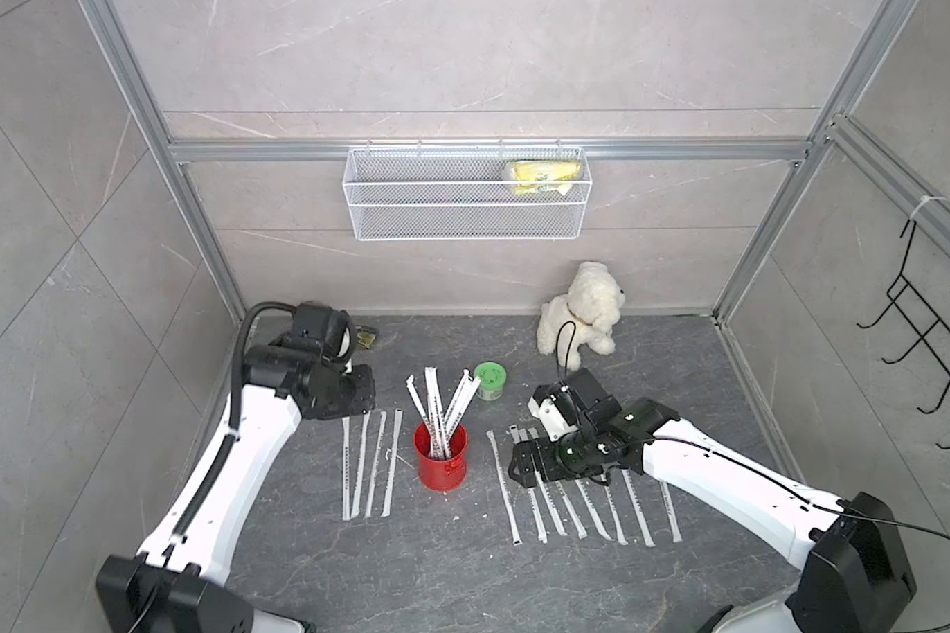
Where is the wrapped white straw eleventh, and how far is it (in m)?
(367, 415), 1.039 m
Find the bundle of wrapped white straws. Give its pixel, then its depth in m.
(440, 421), 0.896 m
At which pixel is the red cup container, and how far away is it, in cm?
(443, 475), 88.7 cm
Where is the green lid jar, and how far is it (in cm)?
(492, 377), 105.0 cm
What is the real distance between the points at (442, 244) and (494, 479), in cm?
51.3
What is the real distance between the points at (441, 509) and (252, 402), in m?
0.508
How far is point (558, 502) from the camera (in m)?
0.921
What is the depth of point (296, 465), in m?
0.982
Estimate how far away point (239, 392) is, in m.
0.508
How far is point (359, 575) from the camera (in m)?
0.849
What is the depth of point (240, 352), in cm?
53.3
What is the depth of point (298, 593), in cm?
83.0
